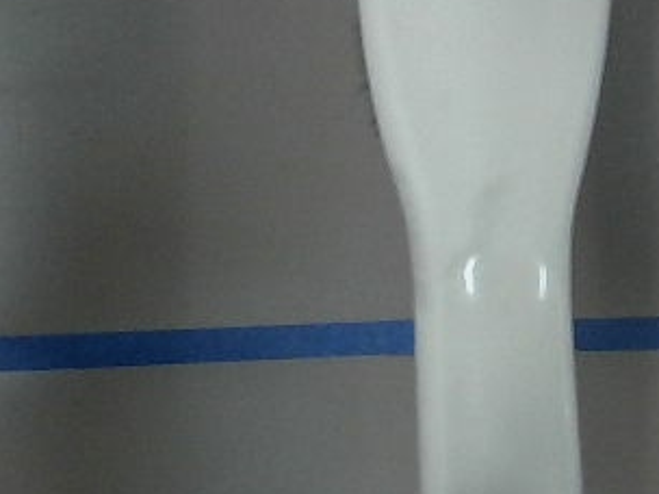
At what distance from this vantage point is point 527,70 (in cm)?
13.5

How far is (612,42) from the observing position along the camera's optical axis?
0.866ft

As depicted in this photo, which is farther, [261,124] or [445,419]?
[261,124]

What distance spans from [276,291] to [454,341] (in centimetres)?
14.4

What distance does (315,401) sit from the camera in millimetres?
285

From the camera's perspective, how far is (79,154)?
26.8 centimetres

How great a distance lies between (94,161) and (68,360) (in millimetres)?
55

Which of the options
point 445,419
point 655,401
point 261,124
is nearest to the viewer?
point 445,419

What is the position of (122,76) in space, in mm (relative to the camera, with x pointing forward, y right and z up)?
(264, -53, 44)

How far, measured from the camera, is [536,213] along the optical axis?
13.7cm

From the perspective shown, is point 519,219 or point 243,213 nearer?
point 519,219

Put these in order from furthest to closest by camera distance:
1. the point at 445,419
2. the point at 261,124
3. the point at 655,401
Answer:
1. the point at 655,401
2. the point at 261,124
3. the point at 445,419

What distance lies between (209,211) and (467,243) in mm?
145

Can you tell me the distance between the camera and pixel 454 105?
0.14 m

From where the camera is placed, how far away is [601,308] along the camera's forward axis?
0.28 metres

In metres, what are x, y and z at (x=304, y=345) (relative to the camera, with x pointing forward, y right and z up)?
(0.281, -0.007, -0.027)

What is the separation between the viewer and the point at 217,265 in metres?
0.28

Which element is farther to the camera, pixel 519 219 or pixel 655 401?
pixel 655 401

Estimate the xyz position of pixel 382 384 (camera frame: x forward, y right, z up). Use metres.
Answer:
(0.285, 0.015, -0.039)

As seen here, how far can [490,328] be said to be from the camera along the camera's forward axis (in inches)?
5.35

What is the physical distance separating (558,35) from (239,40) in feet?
0.46

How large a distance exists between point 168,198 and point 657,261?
13.7 centimetres

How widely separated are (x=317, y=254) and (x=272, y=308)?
2.0 centimetres
